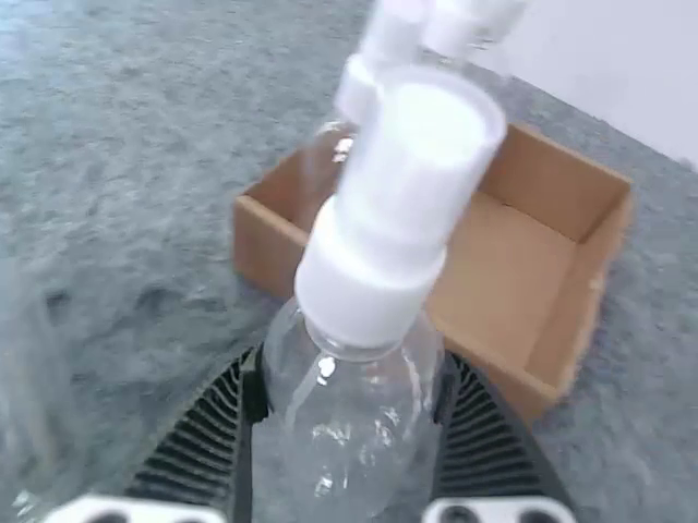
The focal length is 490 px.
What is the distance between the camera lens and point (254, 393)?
113 millimetres

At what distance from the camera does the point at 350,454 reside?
120 mm

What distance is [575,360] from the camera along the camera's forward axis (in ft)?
0.608

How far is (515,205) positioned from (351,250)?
0.262 meters

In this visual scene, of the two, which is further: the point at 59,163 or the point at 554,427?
the point at 59,163

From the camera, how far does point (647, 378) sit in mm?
254

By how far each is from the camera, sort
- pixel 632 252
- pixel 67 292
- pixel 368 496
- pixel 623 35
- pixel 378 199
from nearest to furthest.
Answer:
pixel 378 199, pixel 368 496, pixel 67 292, pixel 632 252, pixel 623 35

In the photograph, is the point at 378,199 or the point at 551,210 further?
the point at 551,210

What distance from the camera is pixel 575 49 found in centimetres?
38.7

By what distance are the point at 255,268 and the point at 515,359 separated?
0.449 ft

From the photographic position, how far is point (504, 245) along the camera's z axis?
29.4 centimetres

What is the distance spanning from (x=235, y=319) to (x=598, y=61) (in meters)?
0.340

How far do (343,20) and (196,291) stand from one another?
0.291 m

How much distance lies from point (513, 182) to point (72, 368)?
0.837 feet

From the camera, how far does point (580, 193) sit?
0.286 meters

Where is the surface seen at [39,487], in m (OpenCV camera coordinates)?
(-0.119, 0.084, 0.181)

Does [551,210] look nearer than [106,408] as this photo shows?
No

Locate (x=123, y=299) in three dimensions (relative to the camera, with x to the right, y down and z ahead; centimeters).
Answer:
(-11.0, 1.7, 23.0)

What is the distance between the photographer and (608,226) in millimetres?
272

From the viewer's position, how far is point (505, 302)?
26.8cm

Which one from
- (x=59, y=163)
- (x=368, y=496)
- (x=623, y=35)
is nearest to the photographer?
(x=368, y=496)

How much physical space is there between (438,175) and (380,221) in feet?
0.037

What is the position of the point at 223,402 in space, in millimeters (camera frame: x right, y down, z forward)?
(-28, 29, 102)
